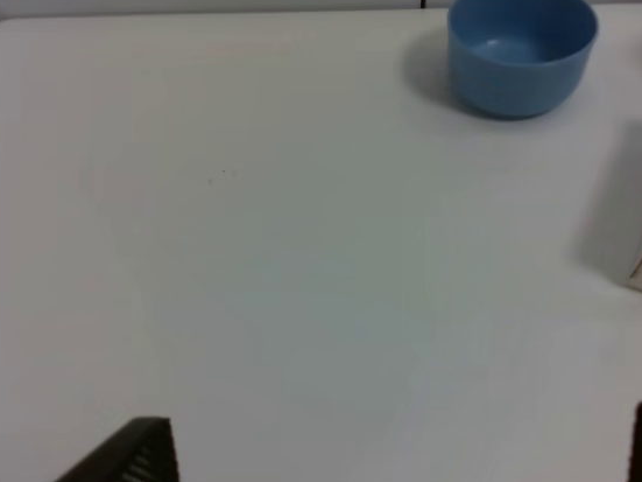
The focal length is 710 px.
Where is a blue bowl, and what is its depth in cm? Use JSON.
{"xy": [520, 46], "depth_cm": 60.0}
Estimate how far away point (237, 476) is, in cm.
37.6
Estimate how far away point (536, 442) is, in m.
0.384
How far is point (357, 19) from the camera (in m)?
0.667
